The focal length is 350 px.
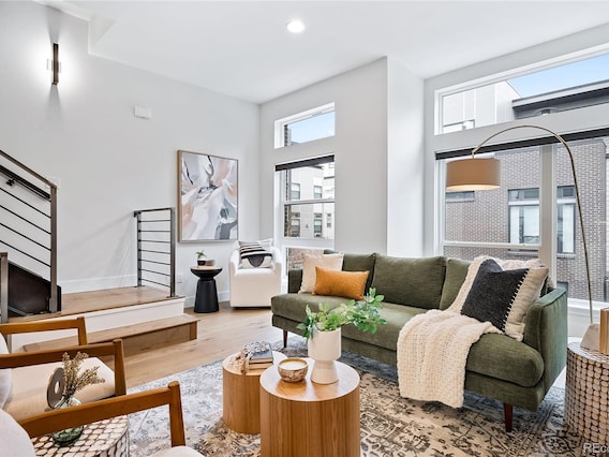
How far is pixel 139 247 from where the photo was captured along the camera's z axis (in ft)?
14.4

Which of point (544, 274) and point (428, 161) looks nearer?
point (544, 274)

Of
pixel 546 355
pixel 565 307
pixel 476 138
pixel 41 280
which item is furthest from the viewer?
pixel 476 138

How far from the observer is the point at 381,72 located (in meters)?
4.03

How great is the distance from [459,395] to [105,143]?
4306 millimetres

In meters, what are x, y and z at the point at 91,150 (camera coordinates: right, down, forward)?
(-2.41, -0.88, 4.03)

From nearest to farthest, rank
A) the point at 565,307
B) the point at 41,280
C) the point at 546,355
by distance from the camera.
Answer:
the point at 546,355 < the point at 565,307 < the point at 41,280

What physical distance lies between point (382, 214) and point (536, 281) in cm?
197

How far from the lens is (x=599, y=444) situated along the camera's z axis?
68.0 inches

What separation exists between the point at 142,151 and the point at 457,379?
4.18 metres

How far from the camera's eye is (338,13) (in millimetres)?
3173

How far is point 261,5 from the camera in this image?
3.08m

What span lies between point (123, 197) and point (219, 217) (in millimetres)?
1265

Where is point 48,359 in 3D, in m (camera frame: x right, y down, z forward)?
(-1.08, 0.55, 1.50)

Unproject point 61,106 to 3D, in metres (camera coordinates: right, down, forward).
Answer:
(-2.60, -1.31, 3.82)

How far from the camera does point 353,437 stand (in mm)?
1537

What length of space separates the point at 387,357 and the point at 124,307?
8.00 feet

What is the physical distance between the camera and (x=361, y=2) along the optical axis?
302cm

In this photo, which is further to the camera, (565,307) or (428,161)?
(428,161)

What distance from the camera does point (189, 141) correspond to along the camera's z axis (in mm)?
4834

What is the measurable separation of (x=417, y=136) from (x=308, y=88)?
65.4 inches

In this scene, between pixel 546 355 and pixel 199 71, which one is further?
pixel 199 71

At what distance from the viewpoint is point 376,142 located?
4.08 metres
